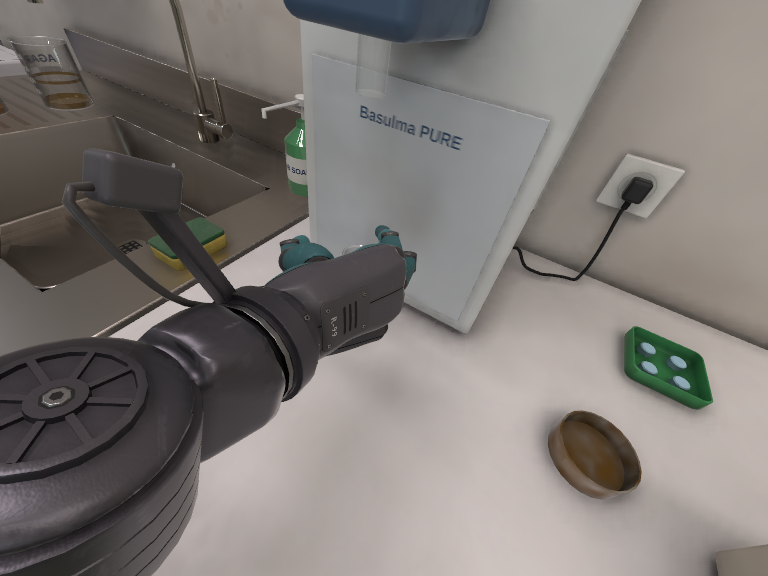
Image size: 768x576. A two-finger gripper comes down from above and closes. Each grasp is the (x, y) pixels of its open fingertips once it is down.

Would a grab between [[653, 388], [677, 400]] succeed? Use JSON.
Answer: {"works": false, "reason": "too_narrow"}

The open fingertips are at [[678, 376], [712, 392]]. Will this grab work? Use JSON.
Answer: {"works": true}

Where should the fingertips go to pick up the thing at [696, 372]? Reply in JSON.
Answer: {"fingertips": [[652, 372], [716, 404]]}

